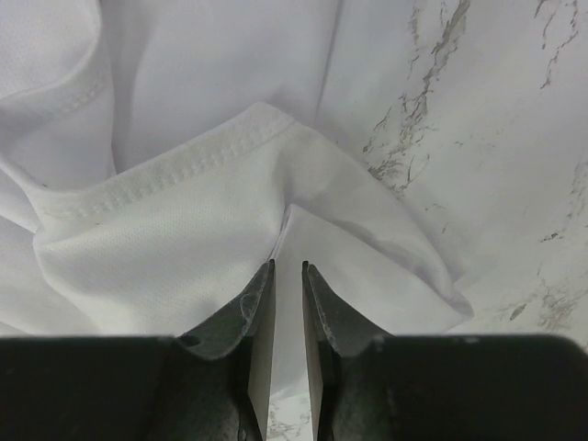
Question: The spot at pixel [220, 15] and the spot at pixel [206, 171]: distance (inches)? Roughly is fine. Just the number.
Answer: 2

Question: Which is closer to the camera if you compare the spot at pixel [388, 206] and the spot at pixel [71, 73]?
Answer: spot at pixel [71, 73]

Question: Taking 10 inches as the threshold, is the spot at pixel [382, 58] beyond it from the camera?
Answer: No.

